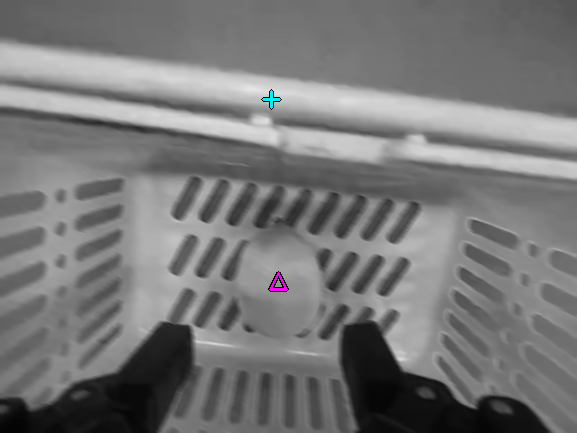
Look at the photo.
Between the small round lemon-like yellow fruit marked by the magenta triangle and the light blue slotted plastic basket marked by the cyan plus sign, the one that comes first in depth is the light blue slotted plastic basket.
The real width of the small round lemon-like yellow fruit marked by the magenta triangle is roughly 0.061m.
